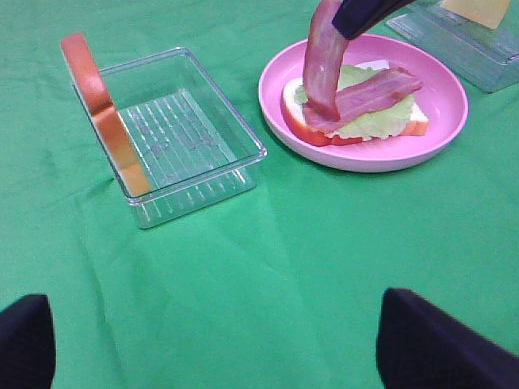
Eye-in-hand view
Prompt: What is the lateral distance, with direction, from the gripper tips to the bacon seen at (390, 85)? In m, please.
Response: My estimate is 0.185 meters right.

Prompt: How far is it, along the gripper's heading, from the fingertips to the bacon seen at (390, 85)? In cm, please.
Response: Estimated 40.8 centimeters.

